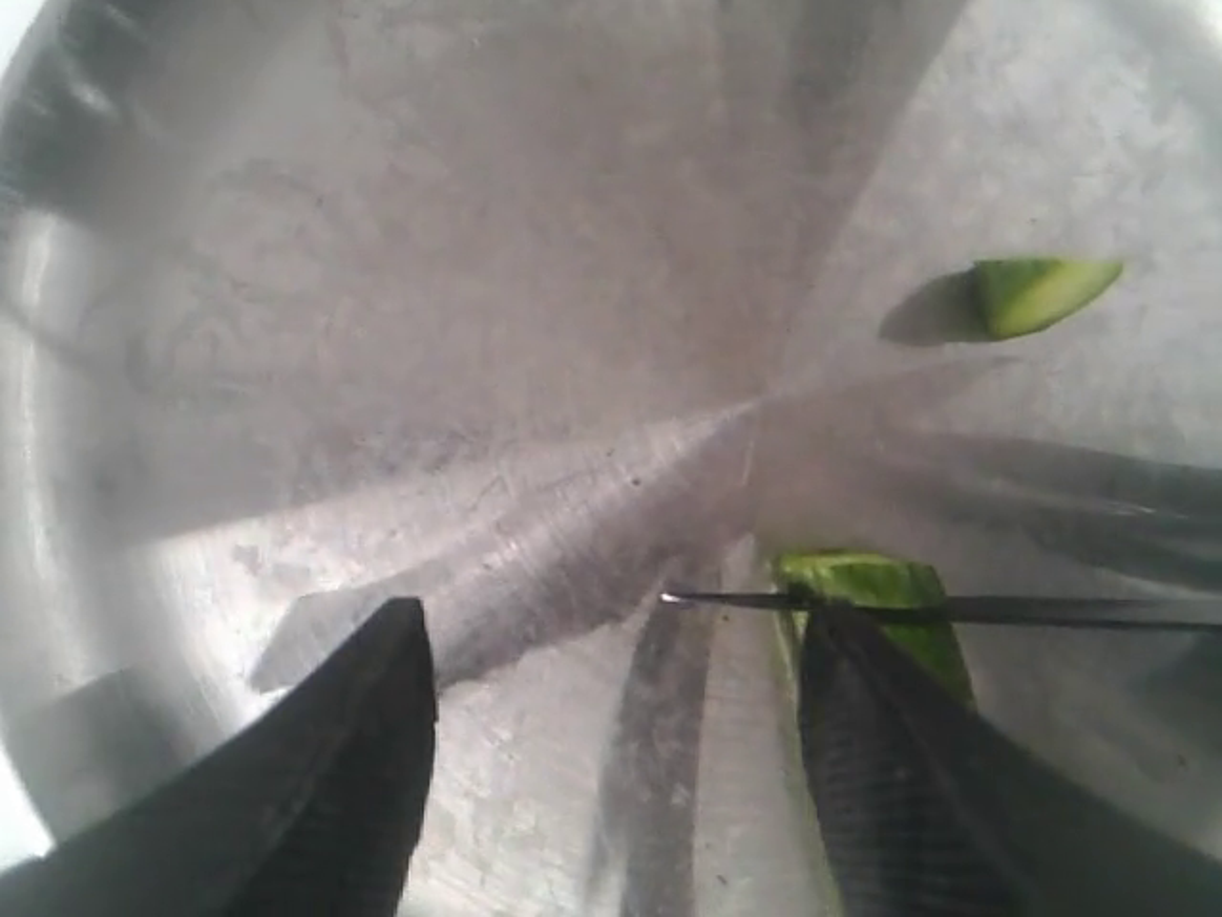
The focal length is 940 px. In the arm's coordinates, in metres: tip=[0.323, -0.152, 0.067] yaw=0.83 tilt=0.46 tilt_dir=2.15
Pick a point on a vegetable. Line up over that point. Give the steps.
Vegetable: at (1028, 295)
Going straight down, the gripper lands at: (588, 622)
Offset right in the picture: about 0.075 m
Offset up in the picture: about 0.057 m
Picture right, in the arm's axes = (cos(yaw), sin(yaw)) = (cos(0.83), sin(0.83)) = (0.675, 0.738)
Picture up, in the arm's axes = (-sin(yaw), cos(yaw)) = (-0.738, 0.675)
Move = offset right * picture right + offset up * picture up = 0.075 * (0.675, 0.738) + 0.057 * (-0.738, 0.675) = (0.009, 0.094) m
Goal = tip + move = (0.323, -0.152) + (0.009, 0.094) = (0.332, -0.058) m
Length of the move = sqrt(0.009^2 + 0.094^2) = 0.094 m
Lined up before the move (within 0.02 m)? 0.094 >= 0.02, so no
